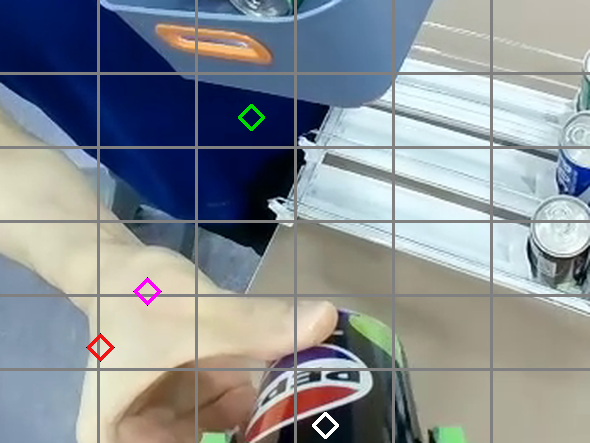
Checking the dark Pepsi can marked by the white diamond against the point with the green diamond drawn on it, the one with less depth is the dark Pepsi can marked by the white diamond.
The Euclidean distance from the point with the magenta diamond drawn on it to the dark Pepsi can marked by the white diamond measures 4.9 inches.
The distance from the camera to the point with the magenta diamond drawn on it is 9.4 inches.
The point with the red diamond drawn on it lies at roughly 9.5 inches from the camera.
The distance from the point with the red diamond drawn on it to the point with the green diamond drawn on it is 19.7 inches.
